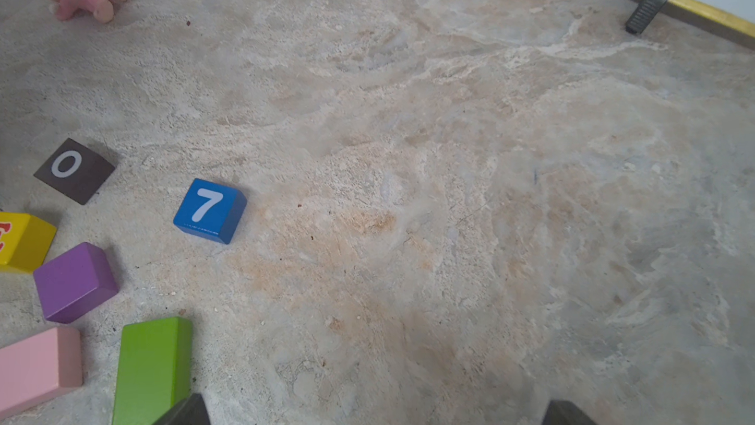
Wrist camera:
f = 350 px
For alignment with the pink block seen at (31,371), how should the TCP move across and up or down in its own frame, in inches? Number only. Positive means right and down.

-6.9, 2.3

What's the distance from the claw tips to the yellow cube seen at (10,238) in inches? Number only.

9.4

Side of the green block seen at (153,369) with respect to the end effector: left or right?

left

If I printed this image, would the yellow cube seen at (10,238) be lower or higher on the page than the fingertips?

higher

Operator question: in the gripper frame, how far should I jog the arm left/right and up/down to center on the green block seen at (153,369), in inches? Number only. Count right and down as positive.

-4.4, 2.2

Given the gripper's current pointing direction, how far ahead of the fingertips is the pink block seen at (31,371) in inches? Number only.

2.4

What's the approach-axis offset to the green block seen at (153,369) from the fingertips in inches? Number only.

2.4

